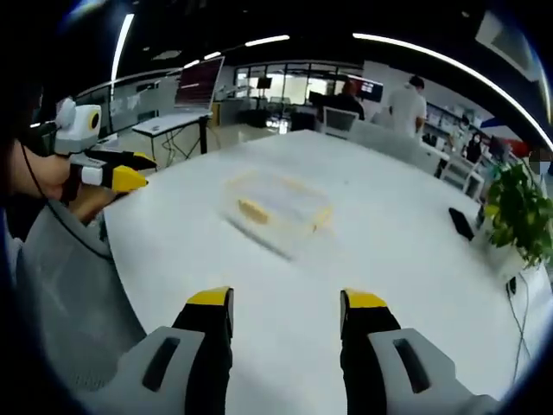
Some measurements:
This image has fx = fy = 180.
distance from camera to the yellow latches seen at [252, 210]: 27 centimetres
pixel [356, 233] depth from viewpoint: 34 centimetres
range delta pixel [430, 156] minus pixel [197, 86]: 133 centimetres
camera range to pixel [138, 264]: 23 centimetres
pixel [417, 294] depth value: 22 centimetres
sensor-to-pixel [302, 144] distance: 82 centimetres
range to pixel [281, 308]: 21 centimetres
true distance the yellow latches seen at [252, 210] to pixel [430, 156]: 282 centimetres
